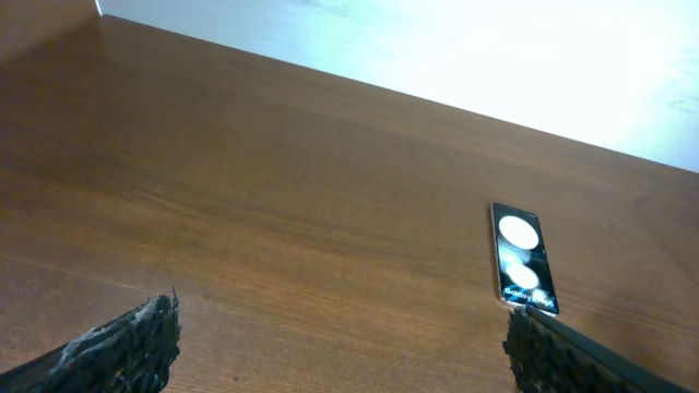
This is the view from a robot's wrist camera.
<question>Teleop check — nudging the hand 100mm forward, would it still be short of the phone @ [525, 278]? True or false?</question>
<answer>True.</answer>
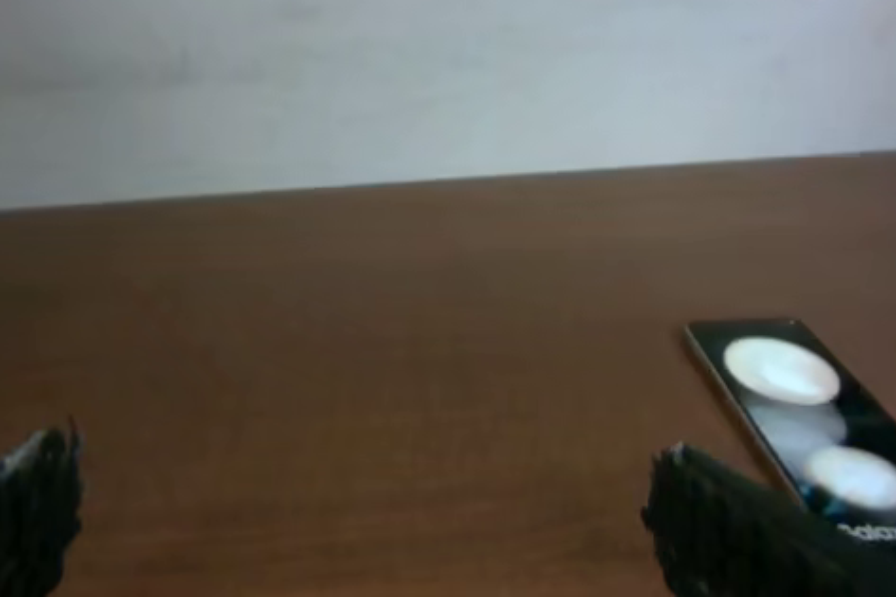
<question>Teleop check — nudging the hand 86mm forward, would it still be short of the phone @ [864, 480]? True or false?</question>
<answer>True.</answer>
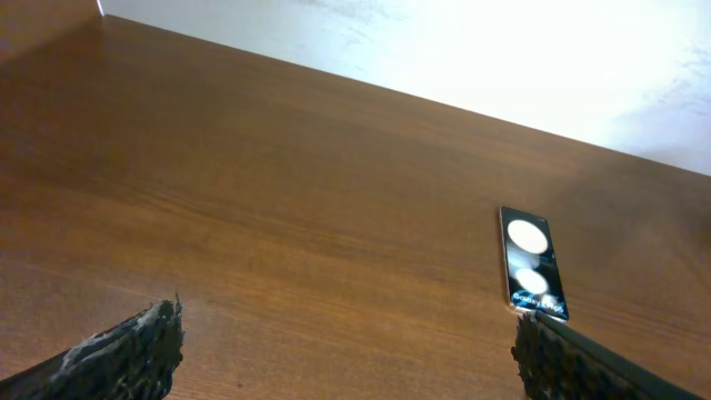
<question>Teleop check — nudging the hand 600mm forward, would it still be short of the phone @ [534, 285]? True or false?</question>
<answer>False.</answer>
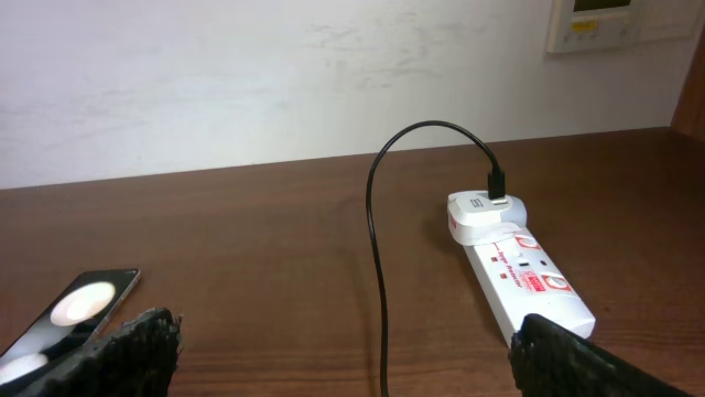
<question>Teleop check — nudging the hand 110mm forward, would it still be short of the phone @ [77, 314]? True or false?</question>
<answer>True.</answer>
